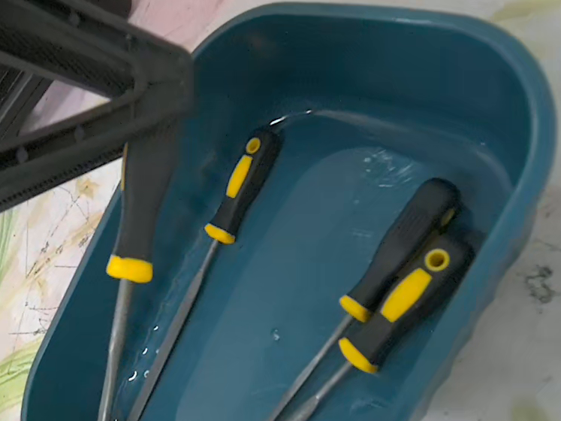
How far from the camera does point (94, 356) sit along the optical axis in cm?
26.7

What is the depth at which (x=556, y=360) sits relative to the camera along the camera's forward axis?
21.4 cm

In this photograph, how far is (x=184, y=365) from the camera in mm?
277

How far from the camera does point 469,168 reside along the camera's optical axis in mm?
245

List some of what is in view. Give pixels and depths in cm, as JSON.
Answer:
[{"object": "box", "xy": [499, 89], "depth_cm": 20.5}, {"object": "file", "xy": [128, 221], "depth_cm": 13.3}]

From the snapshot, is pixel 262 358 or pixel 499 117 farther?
pixel 262 358

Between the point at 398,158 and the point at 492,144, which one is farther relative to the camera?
the point at 398,158

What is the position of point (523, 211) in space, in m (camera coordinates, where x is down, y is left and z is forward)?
(0.002, -0.064, 0.170)

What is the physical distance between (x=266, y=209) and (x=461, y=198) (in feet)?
0.306

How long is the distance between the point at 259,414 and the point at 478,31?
0.169 metres

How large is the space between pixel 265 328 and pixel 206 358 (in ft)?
0.123

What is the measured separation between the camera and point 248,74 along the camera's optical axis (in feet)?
0.903

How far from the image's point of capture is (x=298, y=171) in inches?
11.28

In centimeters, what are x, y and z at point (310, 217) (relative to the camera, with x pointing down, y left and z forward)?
(0.4, -1.2, 27.4)

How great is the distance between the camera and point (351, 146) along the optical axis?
277 mm

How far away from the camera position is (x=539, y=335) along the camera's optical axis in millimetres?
219

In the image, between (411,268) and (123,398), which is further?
(123,398)

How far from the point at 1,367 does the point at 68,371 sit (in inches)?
5.97
